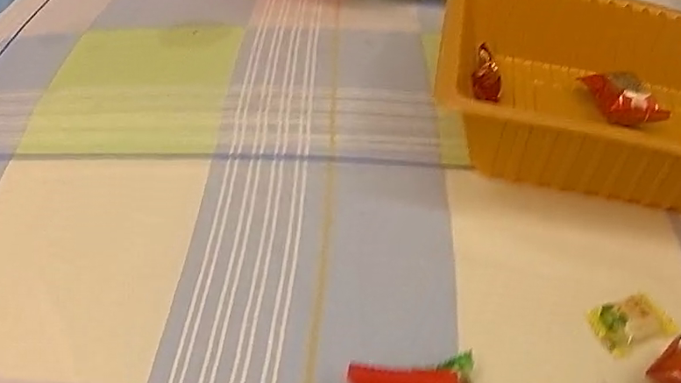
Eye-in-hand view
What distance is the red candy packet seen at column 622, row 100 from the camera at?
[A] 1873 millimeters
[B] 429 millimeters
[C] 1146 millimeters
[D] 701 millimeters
B
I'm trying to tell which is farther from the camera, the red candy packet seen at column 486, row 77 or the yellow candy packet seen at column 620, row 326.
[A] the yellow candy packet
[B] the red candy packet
B
